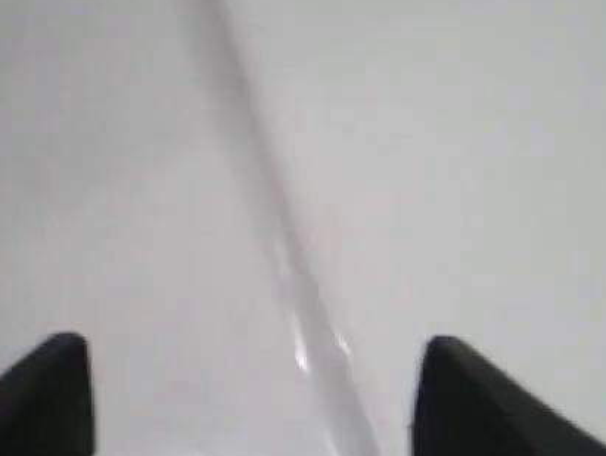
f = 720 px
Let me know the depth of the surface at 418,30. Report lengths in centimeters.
about 30.7 centimeters
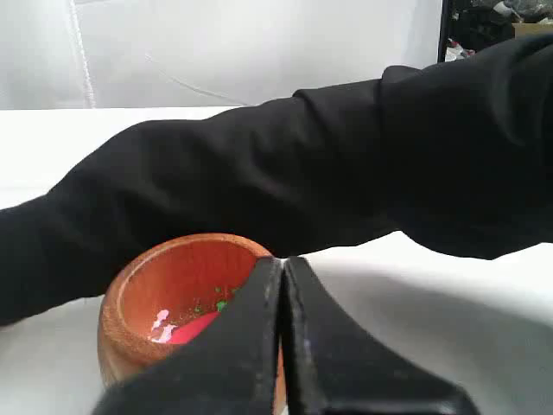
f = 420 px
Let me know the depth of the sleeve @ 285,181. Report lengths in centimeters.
about 25.6 centimeters
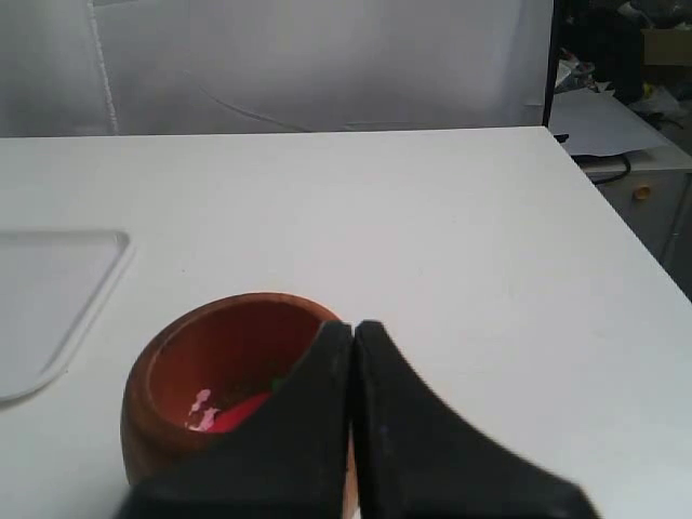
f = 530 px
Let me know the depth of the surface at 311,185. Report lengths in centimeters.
about 58.2 centimeters
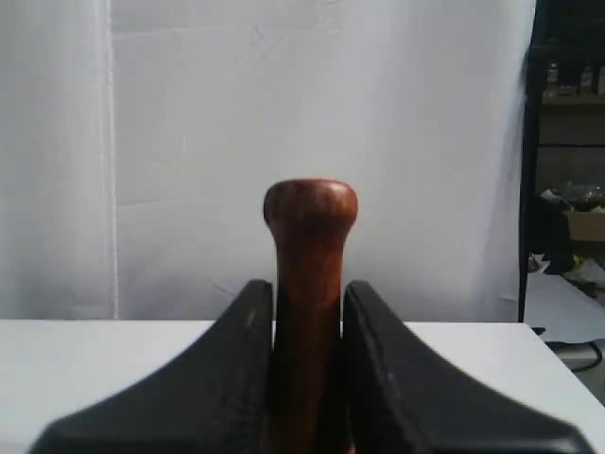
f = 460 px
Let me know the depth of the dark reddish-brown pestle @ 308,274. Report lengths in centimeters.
about 10.9 centimeters
